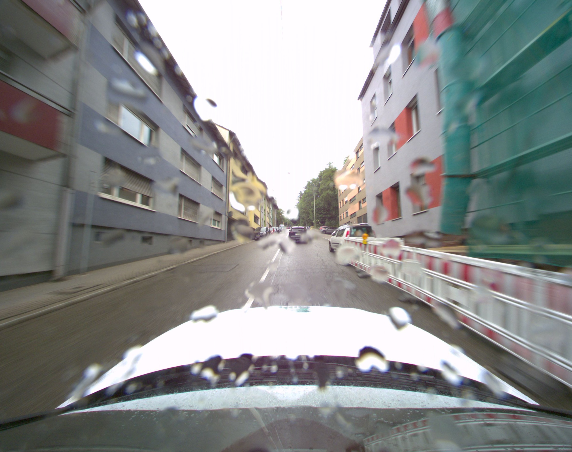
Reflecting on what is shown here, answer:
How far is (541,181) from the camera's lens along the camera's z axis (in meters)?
4.70

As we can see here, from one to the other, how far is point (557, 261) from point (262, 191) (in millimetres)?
44393

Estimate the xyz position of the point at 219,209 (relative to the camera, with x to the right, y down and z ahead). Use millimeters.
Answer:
(-6431, -1322, 19448)

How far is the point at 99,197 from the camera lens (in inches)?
288

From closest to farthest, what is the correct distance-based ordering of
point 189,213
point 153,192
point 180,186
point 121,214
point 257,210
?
point 121,214
point 153,192
point 180,186
point 189,213
point 257,210

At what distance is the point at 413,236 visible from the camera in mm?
9560

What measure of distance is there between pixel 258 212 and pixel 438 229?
36.4m

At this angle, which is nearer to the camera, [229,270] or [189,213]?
[229,270]

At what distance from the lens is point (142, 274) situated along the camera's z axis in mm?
6880

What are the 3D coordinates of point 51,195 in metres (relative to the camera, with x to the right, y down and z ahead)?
(-6.44, -0.77, 5.79)

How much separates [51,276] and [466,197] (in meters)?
11.1

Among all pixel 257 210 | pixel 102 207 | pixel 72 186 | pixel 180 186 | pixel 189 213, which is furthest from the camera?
pixel 257 210

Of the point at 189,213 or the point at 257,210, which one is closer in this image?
the point at 189,213

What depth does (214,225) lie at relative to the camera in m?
18.9

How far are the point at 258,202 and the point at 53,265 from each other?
35583mm

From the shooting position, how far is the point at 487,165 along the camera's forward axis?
498 centimetres

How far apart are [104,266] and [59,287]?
2.43 m

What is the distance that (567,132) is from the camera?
3.46 metres

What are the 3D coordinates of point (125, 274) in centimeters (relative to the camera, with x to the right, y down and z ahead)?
(-521, 156, 678)

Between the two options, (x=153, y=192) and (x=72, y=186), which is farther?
(x=153, y=192)

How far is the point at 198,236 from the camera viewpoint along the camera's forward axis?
15072 millimetres

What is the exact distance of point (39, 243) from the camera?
18.0 feet

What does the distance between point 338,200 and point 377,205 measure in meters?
35.1
